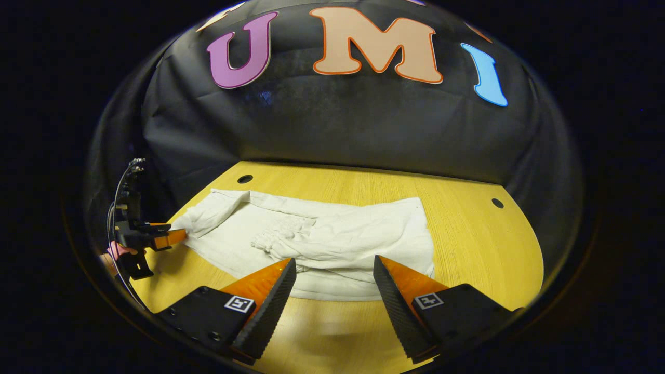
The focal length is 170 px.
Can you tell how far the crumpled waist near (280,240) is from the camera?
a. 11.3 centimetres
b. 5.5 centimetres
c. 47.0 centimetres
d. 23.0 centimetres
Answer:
d
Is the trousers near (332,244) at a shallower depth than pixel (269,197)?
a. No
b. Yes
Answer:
b
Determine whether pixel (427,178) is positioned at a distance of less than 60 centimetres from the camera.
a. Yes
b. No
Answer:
a
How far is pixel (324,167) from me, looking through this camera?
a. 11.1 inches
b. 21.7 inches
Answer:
b
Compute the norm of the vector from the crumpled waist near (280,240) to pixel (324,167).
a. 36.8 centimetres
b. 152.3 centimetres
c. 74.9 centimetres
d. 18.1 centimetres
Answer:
a
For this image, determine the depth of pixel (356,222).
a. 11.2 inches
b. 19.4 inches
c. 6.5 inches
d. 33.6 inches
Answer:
a
